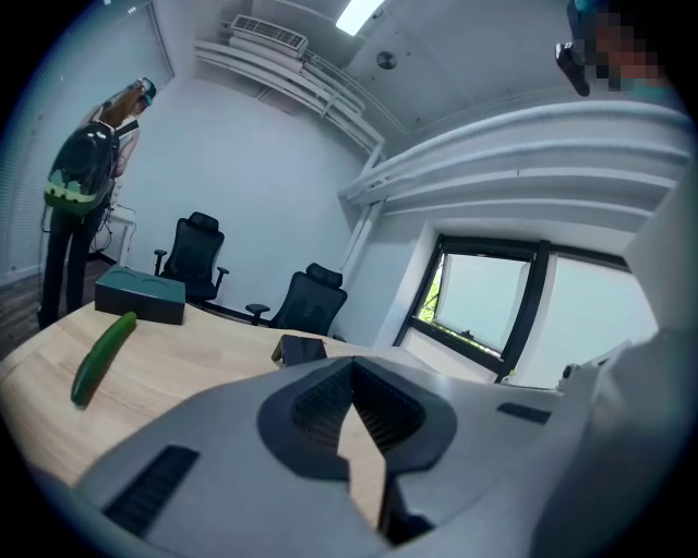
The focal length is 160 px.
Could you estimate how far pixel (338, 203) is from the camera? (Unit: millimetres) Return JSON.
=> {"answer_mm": 1997}
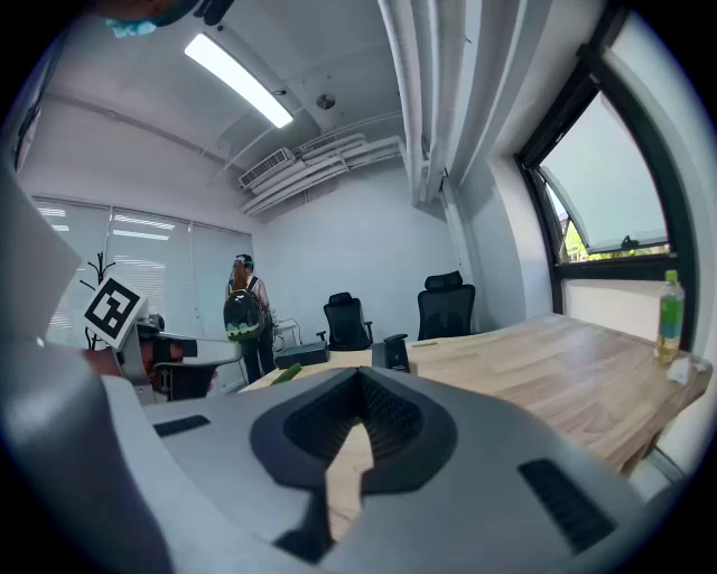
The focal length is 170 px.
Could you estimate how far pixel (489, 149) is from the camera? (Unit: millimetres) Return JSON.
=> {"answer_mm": 780}
